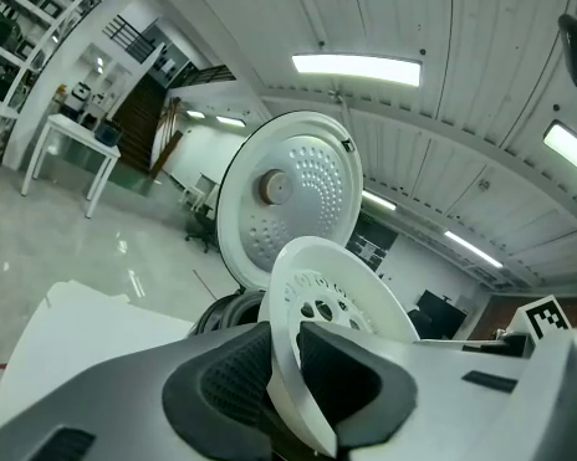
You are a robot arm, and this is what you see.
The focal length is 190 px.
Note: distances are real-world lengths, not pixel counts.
What distance separates point x=255, y=122 from point x=280, y=75?
Straight line: 177 centimeters.
From the camera, how far is point x=255, y=122?
Around 392 centimeters.
Estimate the camera's range to point x=343, y=113.
It's 210 centimeters away.
How far does the camera sit from point x=194, y=255?
It's roughly 245 centimeters from the lens.
Which one is more distant from the lens: point x=435, y=291 or point x=280, y=75?
Point x=435, y=291, it's more distant.
